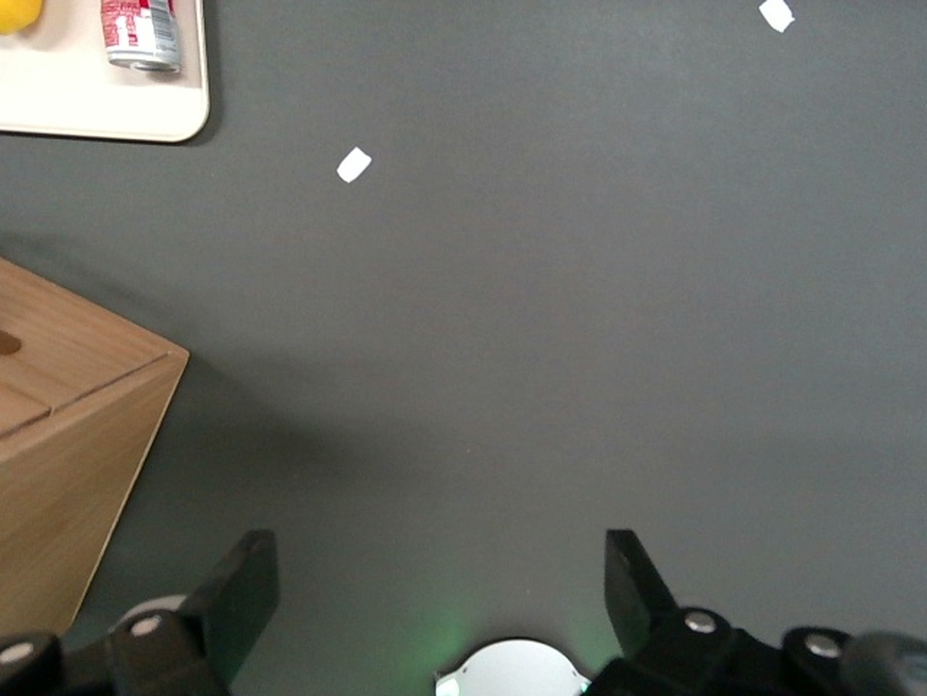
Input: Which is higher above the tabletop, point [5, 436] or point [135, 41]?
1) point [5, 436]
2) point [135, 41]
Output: 1
